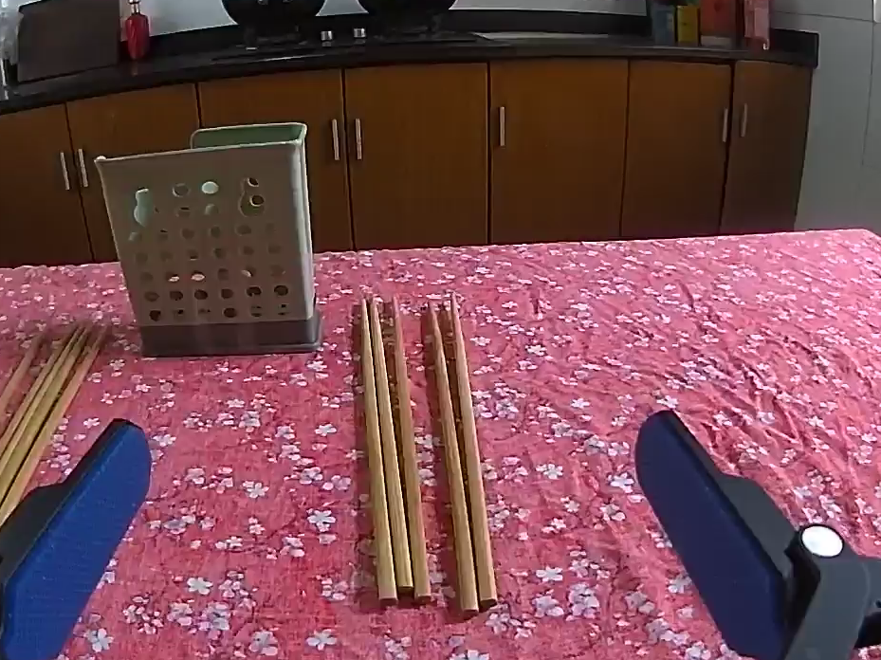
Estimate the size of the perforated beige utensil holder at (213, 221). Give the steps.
Real size ~ 15.0 cm
Opposite edges: (198, 130), (215, 354)
Apparent size = sqrt((215 - 198)**2 + (354 - 130)**2) = 225 px
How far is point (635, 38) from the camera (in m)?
1.684
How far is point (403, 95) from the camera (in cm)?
142.3
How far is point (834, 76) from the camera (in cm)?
140.3
